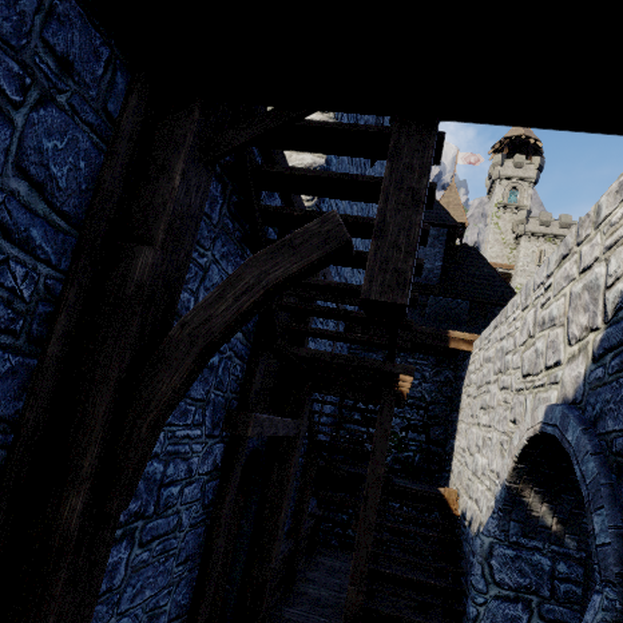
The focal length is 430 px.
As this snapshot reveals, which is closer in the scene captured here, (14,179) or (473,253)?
(14,179)

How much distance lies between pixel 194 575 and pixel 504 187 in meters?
66.1

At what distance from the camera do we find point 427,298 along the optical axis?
1695 cm

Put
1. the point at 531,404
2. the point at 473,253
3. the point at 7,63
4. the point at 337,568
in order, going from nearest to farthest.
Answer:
the point at 7,63 → the point at 531,404 → the point at 337,568 → the point at 473,253

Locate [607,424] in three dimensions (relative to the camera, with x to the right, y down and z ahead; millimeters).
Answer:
(2305, 879, 3100)

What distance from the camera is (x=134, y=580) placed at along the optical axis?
3.42m

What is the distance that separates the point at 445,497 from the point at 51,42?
943 cm

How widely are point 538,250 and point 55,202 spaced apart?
61.2 meters

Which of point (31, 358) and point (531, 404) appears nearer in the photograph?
point (31, 358)

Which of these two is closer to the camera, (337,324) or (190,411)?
(190,411)

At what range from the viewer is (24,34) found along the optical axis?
1.97 metres

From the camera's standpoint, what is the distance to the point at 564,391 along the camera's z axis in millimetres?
4077

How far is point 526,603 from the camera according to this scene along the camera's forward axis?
4940 mm

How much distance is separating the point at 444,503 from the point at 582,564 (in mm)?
3997

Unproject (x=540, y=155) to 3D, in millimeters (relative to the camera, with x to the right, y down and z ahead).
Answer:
(34497, -23112, 63500)

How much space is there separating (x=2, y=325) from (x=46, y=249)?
41 centimetres

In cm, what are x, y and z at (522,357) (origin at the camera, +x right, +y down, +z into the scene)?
(303, 67, 588)

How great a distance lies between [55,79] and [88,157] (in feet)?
1.16

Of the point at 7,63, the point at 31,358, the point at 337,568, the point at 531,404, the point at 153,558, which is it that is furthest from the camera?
the point at 337,568

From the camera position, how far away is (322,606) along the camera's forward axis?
24.6ft

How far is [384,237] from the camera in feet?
7.46

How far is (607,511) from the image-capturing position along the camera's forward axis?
8.86 feet

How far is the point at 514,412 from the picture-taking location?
5767mm
